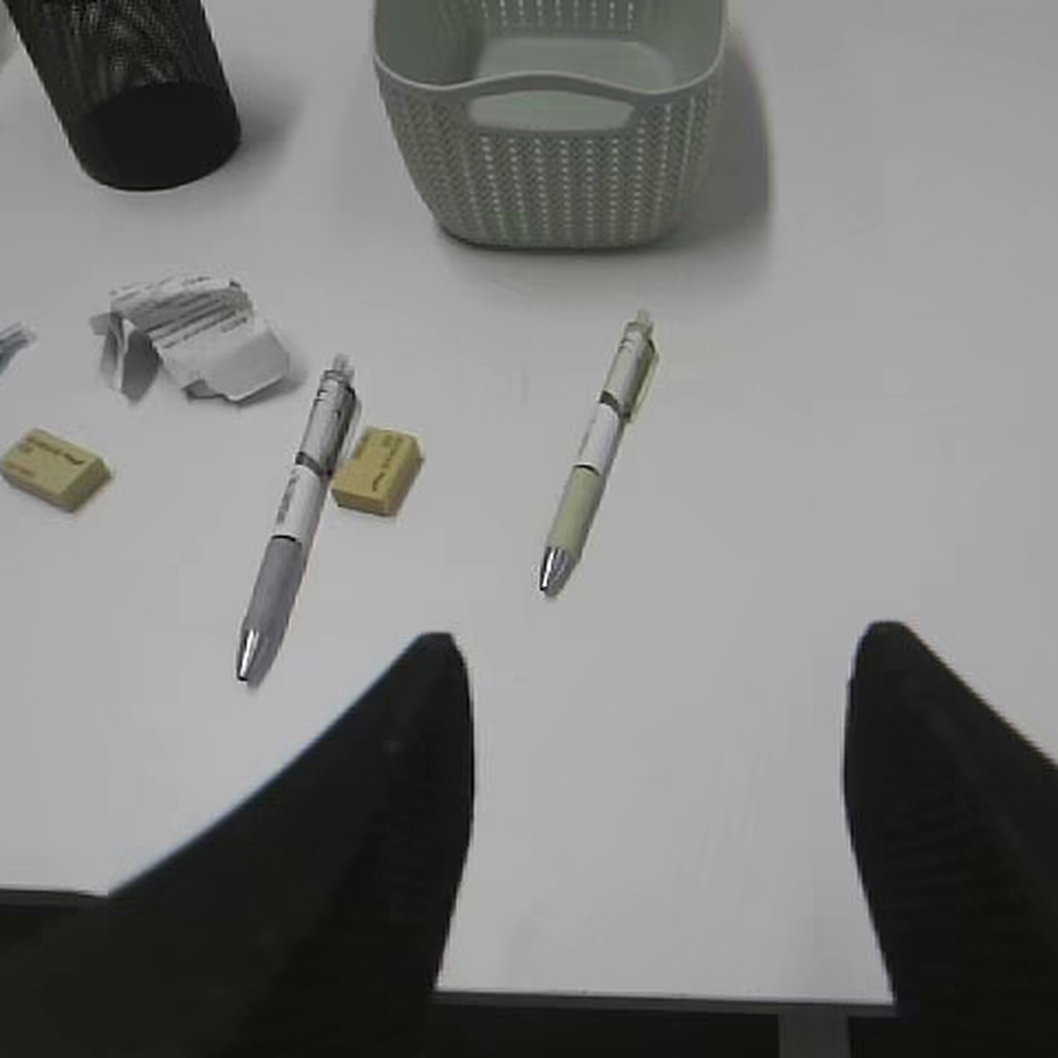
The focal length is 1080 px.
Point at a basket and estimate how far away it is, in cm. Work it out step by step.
Location: (552, 120)
Endpoints: (393, 124), (713, 124)
Size in pixels = 713 − 393 = 320 px
Actual size ≈ 13.2 cm
Distance from the camera = focal length × actual size ÷ size in pixels = 1080 × 13.2 ÷ 320 = 44.5 cm
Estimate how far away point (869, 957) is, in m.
0.32
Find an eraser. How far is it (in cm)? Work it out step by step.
Location: (47, 468)
Endpoints: (12, 449), (95, 491)
Size in pixels = √((95 − 12)² + (491 − 449)²) = 93 px
Actual size ≈ 3.3 cm
Distance from the camera = focal length × actual size ÷ size in pixels = 1080 × 3.3 ÷ 93 = 38.3 cm
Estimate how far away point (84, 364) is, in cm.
44.4
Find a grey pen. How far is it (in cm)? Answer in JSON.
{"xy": [336, 402], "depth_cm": 42.7}
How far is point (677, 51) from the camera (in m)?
0.58
